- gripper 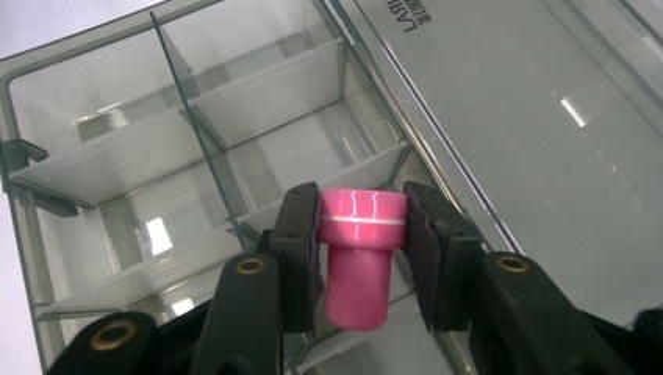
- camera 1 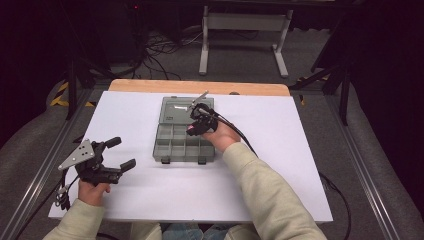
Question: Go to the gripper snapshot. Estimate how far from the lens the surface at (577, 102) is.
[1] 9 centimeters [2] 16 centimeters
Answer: 2

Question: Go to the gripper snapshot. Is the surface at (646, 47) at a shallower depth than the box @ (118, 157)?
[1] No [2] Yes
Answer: 1

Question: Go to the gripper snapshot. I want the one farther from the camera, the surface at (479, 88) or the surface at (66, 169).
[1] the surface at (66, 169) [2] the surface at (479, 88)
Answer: 2

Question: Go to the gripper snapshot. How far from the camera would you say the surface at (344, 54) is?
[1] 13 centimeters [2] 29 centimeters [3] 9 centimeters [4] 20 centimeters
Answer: 1

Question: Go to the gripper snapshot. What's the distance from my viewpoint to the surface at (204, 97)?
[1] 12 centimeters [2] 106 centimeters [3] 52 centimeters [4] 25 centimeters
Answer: 1

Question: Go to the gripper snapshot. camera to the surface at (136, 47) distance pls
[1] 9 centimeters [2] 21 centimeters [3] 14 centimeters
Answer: 3

